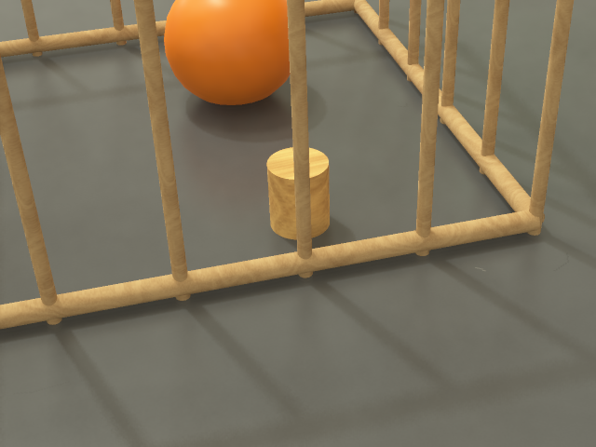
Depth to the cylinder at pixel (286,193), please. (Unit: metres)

0.396 metres

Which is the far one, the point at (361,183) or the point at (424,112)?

The point at (361,183)

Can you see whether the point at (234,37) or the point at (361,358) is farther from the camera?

The point at (234,37)

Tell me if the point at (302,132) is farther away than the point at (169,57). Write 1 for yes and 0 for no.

0

